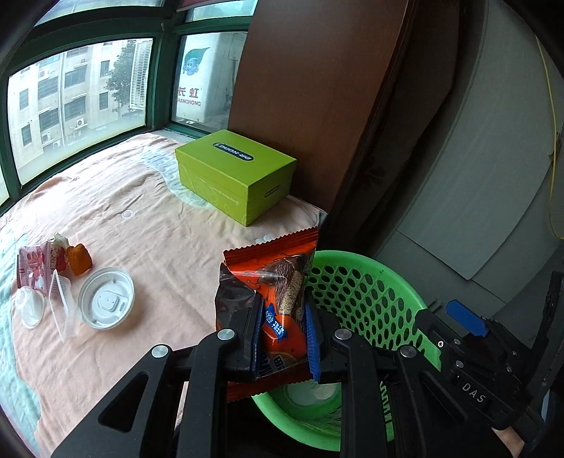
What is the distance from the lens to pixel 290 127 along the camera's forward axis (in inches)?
15.60

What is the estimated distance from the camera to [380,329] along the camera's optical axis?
1.078ft

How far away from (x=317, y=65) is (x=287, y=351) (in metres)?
0.43

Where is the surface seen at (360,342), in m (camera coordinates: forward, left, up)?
(0.072, -0.030, -0.039)

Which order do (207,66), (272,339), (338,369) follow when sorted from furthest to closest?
(207,66) → (272,339) → (338,369)

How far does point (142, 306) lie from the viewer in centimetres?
22.9

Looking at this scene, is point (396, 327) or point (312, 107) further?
point (312, 107)

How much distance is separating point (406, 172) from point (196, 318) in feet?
2.40

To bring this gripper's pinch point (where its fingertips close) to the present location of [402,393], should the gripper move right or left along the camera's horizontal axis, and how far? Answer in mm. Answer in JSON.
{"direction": "right", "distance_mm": 40}

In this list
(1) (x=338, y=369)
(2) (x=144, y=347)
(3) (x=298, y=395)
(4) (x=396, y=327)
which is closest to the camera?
(1) (x=338, y=369)

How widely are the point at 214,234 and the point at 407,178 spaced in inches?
24.61

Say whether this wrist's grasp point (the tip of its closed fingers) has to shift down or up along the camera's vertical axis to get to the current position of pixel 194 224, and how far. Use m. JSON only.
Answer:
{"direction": "up", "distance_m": 0.061}

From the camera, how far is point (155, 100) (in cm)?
58.7

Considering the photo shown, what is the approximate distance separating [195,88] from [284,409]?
3.994ft

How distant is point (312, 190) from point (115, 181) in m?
0.47

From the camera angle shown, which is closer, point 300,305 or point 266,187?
point 300,305

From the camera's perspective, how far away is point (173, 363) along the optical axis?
0.07 m

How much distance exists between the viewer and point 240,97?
15.75 inches

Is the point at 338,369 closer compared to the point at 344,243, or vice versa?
the point at 338,369

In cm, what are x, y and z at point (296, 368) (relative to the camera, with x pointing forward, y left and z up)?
(9.4, -0.7, -6.4)

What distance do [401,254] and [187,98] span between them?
1166 mm

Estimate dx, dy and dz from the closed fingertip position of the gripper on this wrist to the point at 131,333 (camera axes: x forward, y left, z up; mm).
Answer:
(69, 183, -80)

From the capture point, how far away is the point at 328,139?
1.232ft

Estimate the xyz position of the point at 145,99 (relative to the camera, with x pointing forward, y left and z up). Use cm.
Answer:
(58.0, 52.3, 53.8)

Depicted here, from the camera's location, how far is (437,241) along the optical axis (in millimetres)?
570

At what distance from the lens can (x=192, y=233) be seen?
1.115 feet

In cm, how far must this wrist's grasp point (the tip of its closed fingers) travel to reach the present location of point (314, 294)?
24.0
